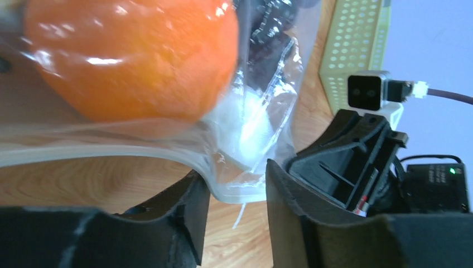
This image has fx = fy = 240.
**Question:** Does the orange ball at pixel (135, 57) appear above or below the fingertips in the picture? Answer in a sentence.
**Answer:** In the picture, the orange ball at pixel (135, 57) is above the fingertips.

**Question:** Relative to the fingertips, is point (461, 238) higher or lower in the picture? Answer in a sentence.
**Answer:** Point (461, 238) is lower in the picture.

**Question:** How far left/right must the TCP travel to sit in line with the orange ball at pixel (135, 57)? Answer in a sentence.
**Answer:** The side-to-side move that centers the gripper on the orange ball at pixel (135, 57) is 4.4 cm left.

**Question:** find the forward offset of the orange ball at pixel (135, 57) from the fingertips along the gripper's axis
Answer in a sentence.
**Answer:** The remaining forward travel before the fingers are even with the orange ball at pixel (135, 57) is 1.1 cm.

